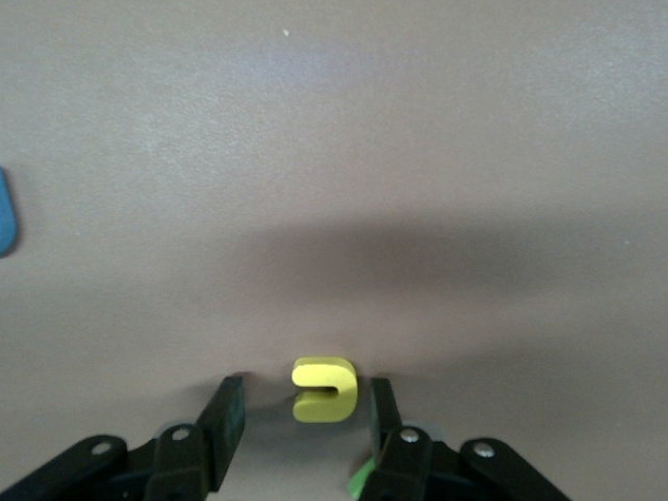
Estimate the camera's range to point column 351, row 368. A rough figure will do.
Judging by eye, point column 351, row 368 is 154mm from the camera.
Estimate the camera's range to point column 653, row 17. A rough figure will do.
Judging by eye, point column 653, row 17 is 142mm from the camera.
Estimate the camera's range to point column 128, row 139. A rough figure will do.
Judging by eye, point column 128, row 139 is 149mm from the camera.
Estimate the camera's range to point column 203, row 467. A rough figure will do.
Judging by eye, point column 203, row 467 is 96mm from the camera.
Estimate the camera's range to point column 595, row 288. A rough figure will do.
Judging by eye, point column 595, row 288 is 155mm from the camera.
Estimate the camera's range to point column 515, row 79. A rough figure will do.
Judging by eye, point column 515, row 79 is 145mm from the camera.
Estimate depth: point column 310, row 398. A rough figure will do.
Point column 310, row 398 sits 155mm from the camera.
